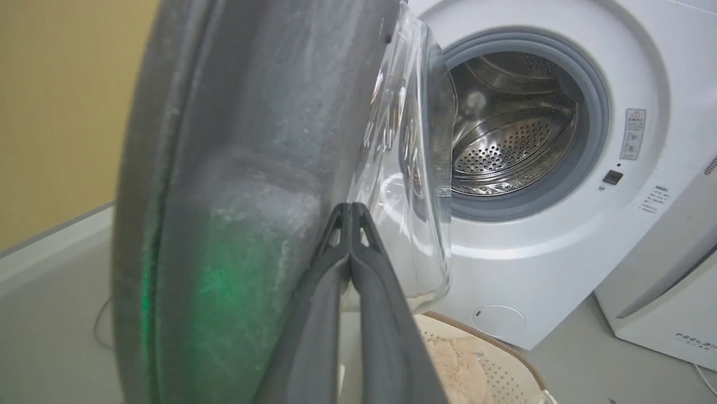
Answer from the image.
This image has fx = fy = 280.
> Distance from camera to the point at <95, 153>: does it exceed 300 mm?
yes
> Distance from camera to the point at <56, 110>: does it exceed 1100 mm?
no
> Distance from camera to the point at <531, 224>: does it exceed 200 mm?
yes
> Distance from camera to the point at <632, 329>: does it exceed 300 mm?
yes
